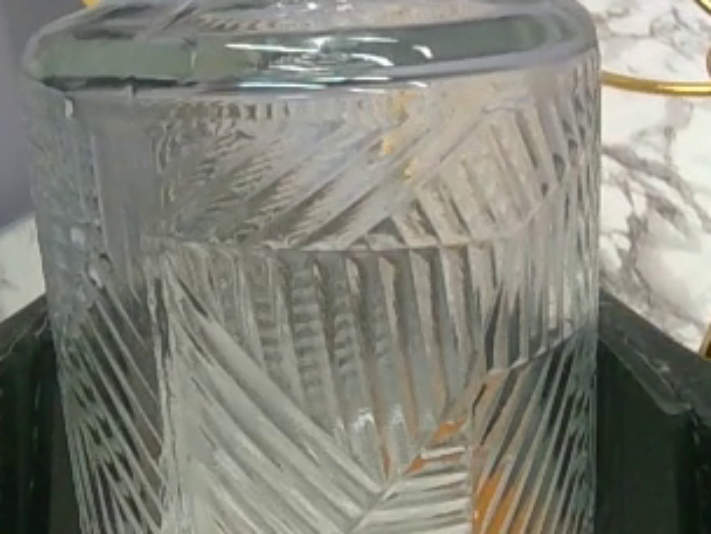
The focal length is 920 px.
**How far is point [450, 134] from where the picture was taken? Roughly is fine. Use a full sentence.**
Point [450, 134] sits 9 cm from the camera.

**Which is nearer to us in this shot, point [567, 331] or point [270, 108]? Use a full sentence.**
Of the two, point [567, 331] and point [270, 108], the one nearest the camera is point [270, 108].

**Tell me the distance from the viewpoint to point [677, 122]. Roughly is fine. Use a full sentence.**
The camera depth at point [677, 122] is 70 cm.

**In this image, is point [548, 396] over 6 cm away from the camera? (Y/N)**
Y

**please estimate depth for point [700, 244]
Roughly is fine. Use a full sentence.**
From the viewpoint of this photo, point [700, 244] is 63 cm away.

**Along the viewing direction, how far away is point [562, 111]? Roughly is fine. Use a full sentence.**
The z-distance from the camera to point [562, 111] is 9 cm.

